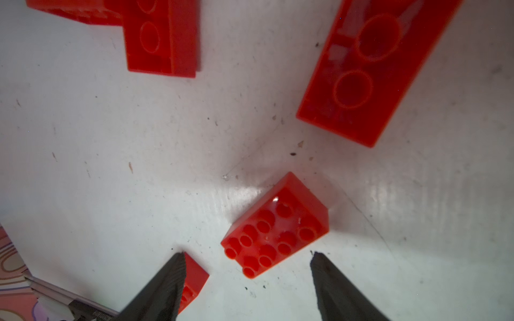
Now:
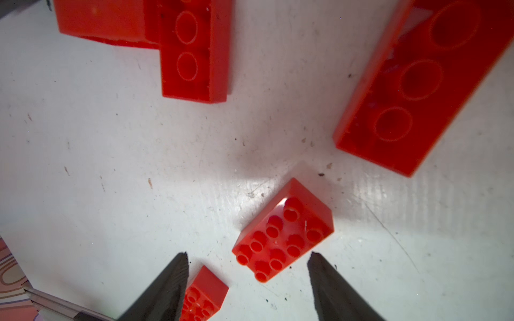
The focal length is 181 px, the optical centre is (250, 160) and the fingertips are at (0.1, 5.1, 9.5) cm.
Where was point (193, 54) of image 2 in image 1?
[154, 24]
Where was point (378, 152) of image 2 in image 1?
[342, 122]
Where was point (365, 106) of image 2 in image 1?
[322, 70]
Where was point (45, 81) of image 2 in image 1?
[29, 64]
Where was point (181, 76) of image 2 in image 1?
[144, 48]
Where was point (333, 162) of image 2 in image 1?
[304, 140]
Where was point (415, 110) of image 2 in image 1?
[375, 72]
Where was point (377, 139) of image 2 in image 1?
[337, 107]
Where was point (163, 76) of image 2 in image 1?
[127, 49]
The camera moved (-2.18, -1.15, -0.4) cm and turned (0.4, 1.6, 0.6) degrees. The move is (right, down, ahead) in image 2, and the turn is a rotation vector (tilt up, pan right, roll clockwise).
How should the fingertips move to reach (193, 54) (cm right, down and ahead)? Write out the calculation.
Same point in image 1: (154, 24)
Lens distortion: small
Without the rotation = (154, 24) rotated by (-0.4, -1.6, -0.6) degrees = (147, 25)
Shift in x = 147 - 193 = -46 px
Pixels from centre = 147 - 250 = -103 px
Depth = (focal length * move right - pixels from centre * move ahead) / shift = (181 * (-2.18) - (-103) * (-0.4)) / (-46) = (-394.58 - 41.2) / (-46) = -435.78 / (-46) = 9.5 cm
Right of the camera ~ -3.0 cm
Down from the camera ~ -5.2 cm
Offset = (right, down, depth) - fingertips = (-3.0, -5.2, 9.5) - (0.1, 5.1, 9.5) = (-3.1, -10.3, 0.0) cm
Would the fingertips close on that exact spot? no
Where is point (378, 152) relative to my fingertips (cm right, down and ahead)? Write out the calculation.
Same point in image 1: (342, 122)
Lens distortion: small
Without the rotation = (342, 122) rotated by (-0.4, -1.6, -0.6) degrees = (335, 123)
Shift in x = 335 - 378 = -43 px
Pixels from centre = 335 - 250 = 85 px
Depth = (focal length * move right - pixels from centre * move ahead) / shift = (181 * (-2.18) - 85 * (-0.4)) / (-43) = (-394.58 - (-34)) / (-43) = -360.58 / (-43) = 8.4 cm
Right of the camera = (x - centre x) * depth / focal length = (378 - 250) * 8.4 / 181 = 5.9 cm
Down from the camera = (y - centre y) * depth / focal length = (152 - 160) * 8.4 / 181 = -0.4 cm
Offset = (right, down, depth) - fingertips = (5.9, -0.4, 8.4) - (0.1, 5.1, 9.5) = (5.8, -5.5, -1.1) cm
Would the fingertips close on that exact spot? no
